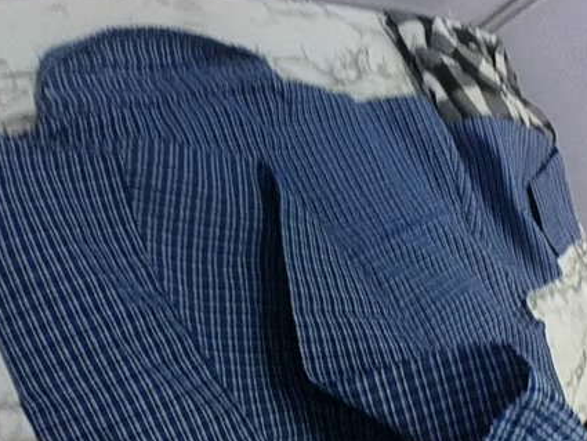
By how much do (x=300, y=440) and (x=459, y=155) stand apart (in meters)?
0.305

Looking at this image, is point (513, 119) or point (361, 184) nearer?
point (361, 184)

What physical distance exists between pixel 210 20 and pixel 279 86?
9.2 centimetres

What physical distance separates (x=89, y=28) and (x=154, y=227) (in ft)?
0.554

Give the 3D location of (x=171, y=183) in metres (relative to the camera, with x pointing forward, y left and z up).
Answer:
(0.274, 0.073, 0.023)

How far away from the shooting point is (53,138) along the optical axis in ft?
0.799

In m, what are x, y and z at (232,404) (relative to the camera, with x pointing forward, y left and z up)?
(0.232, 0.033, -0.096)

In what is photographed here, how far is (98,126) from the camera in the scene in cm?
26.4

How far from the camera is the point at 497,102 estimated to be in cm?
48.7

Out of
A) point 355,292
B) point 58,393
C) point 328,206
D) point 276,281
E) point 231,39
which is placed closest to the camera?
point 58,393

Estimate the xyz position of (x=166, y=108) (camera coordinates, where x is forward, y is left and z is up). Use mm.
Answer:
(302, 86, 76)

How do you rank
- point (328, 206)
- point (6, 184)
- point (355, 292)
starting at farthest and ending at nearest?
point (328, 206) → point (355, 292) → point (6, 184)

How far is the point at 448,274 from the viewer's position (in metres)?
0.388

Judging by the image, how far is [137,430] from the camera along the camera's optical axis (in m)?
0.202

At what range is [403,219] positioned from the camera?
388 millimetres

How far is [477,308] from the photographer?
383mm

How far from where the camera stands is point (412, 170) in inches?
16.57

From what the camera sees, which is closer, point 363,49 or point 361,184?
point 361,184

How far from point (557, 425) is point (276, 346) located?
0.519 feet

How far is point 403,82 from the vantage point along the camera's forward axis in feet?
1.599

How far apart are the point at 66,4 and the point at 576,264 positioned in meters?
0.648

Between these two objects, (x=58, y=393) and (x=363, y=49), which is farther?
(x=363, y=49)

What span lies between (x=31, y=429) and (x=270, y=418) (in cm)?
12.8
